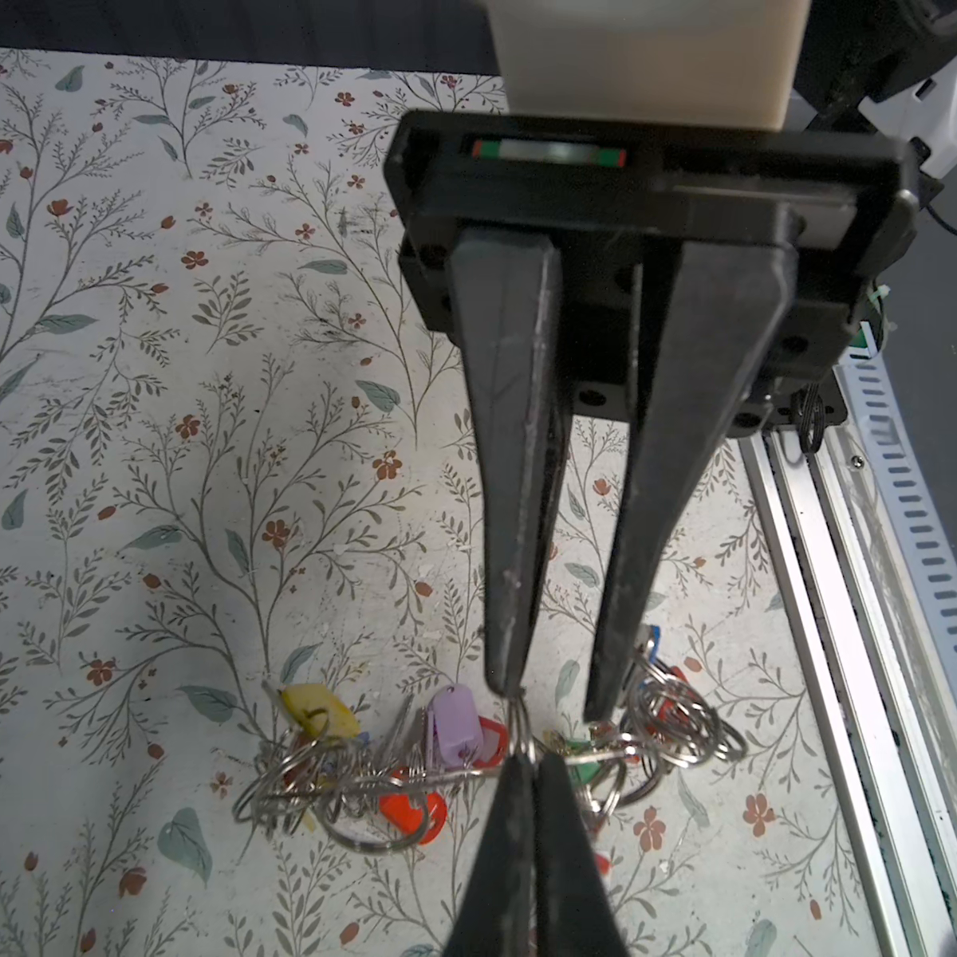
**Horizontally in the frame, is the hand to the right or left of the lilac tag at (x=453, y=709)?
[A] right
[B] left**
[A] right

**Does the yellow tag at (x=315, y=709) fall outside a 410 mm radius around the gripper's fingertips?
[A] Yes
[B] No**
[B] No

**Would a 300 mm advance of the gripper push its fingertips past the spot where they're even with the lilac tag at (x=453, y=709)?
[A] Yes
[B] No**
[A] Yes

